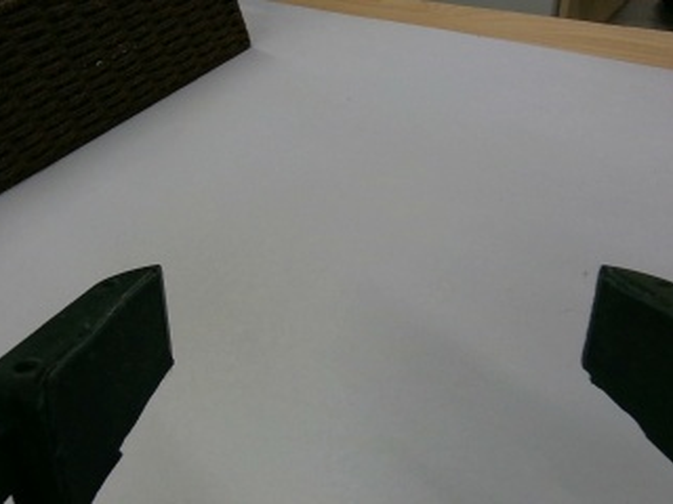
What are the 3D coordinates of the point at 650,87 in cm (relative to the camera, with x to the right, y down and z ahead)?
(21.3, -11.2, 30.8)

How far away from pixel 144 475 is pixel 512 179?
24.9 cm

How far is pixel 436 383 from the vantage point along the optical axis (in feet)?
0.657

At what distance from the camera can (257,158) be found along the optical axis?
344 millimetres

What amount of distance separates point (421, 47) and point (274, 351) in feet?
1.039

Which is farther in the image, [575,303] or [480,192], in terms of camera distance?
[480,192]

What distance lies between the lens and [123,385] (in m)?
0.073

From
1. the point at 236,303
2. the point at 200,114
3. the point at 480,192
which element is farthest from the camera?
the point at 200,114

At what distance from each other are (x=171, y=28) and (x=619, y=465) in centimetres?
45.8

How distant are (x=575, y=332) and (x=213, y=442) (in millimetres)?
168

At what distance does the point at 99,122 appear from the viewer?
0.407 meters

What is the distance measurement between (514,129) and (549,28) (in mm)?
188

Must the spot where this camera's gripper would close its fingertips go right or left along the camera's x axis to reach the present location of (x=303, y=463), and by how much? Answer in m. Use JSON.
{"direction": "left", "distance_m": 0.022}

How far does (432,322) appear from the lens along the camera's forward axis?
0.221 meters

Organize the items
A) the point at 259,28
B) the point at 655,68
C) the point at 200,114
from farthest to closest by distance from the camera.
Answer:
the point at 259,28
the point at 200,114
the point at 655,68

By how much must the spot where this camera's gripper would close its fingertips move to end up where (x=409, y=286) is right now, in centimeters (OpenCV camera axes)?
(3.0, 1.2, 12.6)

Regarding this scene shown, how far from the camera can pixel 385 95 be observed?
367 millimetres

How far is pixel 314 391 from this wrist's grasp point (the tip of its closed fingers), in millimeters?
114

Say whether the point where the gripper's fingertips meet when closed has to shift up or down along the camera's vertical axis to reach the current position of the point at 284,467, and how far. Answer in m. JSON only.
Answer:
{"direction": "down", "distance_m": 0.083}

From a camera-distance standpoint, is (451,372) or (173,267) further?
(173,267)

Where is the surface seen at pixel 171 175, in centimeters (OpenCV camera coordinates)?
(-12.7, -5.9, 35.1)

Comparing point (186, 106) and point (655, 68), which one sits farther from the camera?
point (186, 106)

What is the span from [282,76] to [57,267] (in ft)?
0.831

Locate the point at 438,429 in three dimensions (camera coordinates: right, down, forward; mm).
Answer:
(42, 73, 187)

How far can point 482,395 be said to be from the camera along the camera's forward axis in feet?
0.632

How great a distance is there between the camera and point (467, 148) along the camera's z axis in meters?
0.303

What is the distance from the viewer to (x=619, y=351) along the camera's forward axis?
0.084 metres
